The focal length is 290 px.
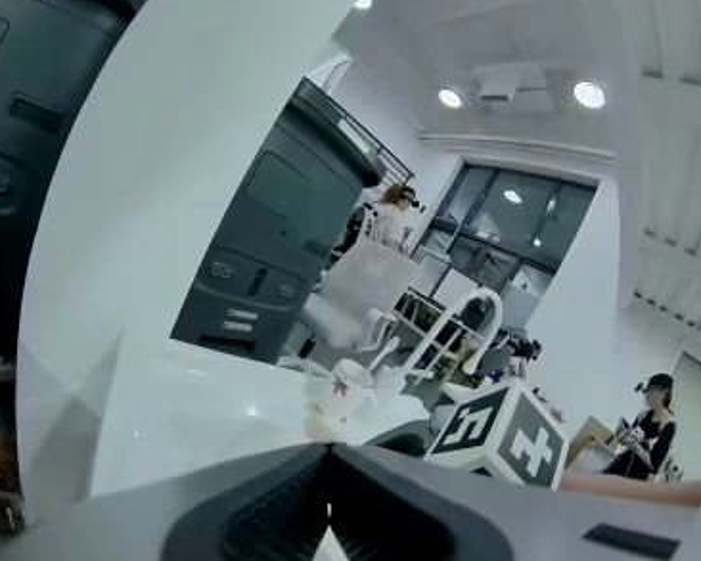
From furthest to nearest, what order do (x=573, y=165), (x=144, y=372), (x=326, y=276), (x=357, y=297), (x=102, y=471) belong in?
(x=573, y=165), (x=326, y=276), (x=357, y=297), (x=144, y=372), (x=102, y=471)

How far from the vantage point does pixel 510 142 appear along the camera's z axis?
17.896ft

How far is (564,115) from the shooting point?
4.229 m

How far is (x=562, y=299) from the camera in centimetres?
427.6

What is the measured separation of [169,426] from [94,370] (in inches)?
7.24

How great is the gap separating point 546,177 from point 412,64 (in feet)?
11.509

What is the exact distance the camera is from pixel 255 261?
730 millimetres

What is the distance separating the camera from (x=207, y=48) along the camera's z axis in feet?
0.862

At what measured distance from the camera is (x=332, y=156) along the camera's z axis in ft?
2.482

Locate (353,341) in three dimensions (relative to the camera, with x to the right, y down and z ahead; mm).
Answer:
(15, 279, 1299)

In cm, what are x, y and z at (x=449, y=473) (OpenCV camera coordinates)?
(3.2, 5.9, 7.7)

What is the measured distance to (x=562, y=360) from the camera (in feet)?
13.040

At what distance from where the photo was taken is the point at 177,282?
0.349 metres

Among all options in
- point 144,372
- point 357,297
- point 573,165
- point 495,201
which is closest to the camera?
point 144,372

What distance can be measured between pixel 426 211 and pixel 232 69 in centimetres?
727.1

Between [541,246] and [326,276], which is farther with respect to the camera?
[541,246]

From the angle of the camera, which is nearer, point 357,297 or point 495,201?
point 357,297

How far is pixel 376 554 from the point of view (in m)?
0.070

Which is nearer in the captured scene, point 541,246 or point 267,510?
point 267,510

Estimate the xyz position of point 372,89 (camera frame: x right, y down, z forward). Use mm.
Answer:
(548, -4253, 5879)

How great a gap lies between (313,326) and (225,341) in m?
0.537

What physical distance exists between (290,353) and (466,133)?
6.790 meters

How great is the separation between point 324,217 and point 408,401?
56.2 cm
